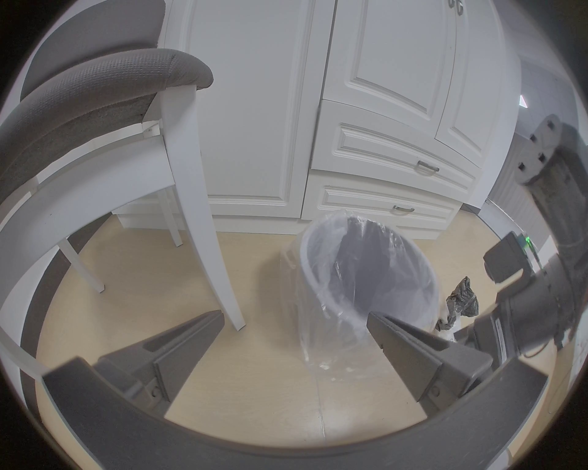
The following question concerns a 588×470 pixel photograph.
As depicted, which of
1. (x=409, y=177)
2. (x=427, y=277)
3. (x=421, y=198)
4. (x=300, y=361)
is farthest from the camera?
(x=421, y=198)

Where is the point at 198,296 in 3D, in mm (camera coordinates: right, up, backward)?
(-254, -164, -372)

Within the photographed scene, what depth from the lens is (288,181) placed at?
17.77 inches

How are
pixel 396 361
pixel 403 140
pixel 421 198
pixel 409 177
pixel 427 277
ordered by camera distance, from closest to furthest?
1. pixel 396 361
2. pixel 427 277
3. pixel 403 140
4. pixel 409 177
5. pixel 421 198

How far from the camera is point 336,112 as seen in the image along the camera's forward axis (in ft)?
1.04

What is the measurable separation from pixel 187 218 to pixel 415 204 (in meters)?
0.72

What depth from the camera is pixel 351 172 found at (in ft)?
1.40

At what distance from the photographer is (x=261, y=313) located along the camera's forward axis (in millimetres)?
369

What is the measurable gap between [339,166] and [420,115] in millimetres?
307

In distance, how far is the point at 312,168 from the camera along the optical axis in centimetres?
41.7

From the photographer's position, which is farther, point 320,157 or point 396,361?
point 320,157

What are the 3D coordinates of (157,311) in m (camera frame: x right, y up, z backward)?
(-0.359, -0.199, -0.312)

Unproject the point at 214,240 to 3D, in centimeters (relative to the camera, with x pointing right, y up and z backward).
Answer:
(-8.4, -0.6, -15.8)

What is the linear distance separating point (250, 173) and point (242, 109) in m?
0.17

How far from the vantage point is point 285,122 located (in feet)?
1.12

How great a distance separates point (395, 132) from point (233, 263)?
0.61m

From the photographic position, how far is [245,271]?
456mm

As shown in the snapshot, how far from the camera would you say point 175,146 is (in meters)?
0.09

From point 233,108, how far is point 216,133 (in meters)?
0.08

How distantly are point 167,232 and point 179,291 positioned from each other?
11.57 inches

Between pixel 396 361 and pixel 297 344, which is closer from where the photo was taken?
pixel 396 361

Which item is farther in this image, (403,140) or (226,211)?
(226,211)

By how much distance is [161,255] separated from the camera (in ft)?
1.46
